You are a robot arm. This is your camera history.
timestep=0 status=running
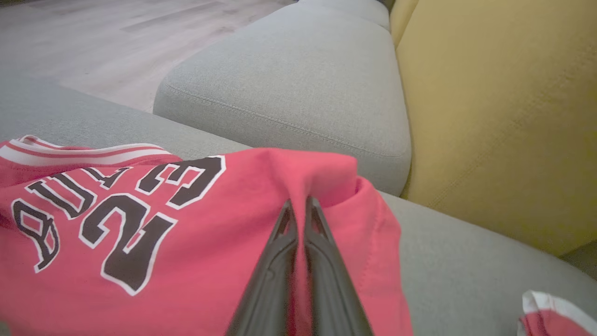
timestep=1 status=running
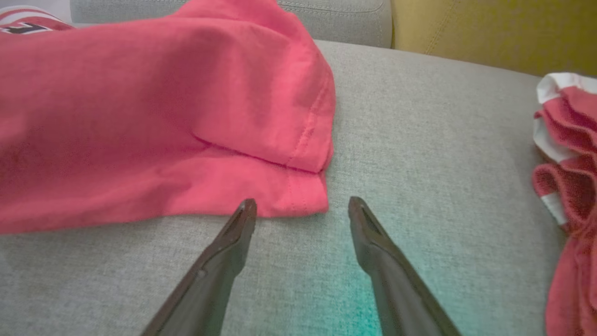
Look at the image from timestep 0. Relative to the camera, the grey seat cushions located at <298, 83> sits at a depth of forty-nine centimetres.
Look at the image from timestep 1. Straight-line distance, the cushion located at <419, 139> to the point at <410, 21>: thirty-five centimetres.
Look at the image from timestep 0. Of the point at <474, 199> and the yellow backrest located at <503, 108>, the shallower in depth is the yellow backrest located at <503, 108>.
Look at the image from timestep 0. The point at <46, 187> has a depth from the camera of seventeen centimetres.
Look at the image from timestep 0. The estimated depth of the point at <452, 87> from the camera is forty-five centimetres.
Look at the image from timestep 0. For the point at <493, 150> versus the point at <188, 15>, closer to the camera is the point at <493, 150>.
